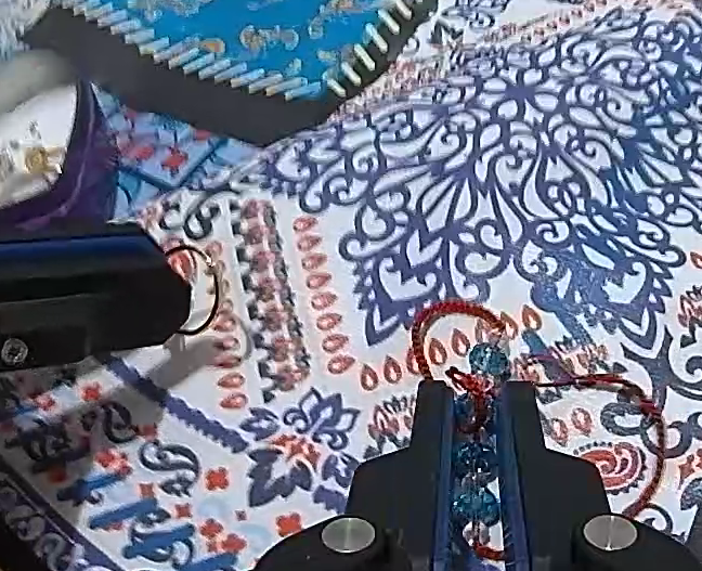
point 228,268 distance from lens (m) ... 0.158
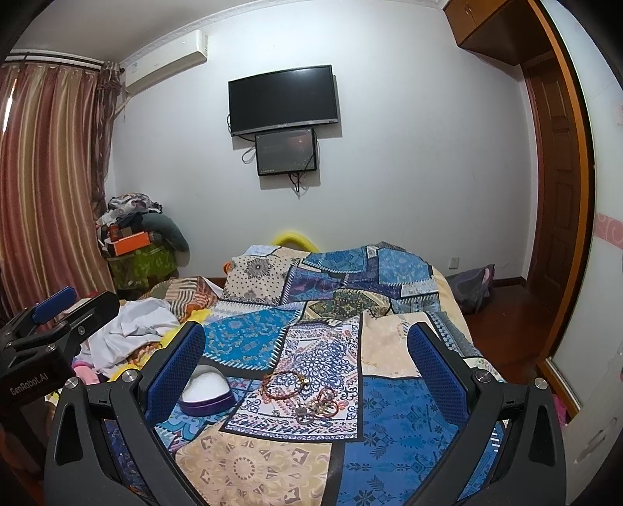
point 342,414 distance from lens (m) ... 0.262
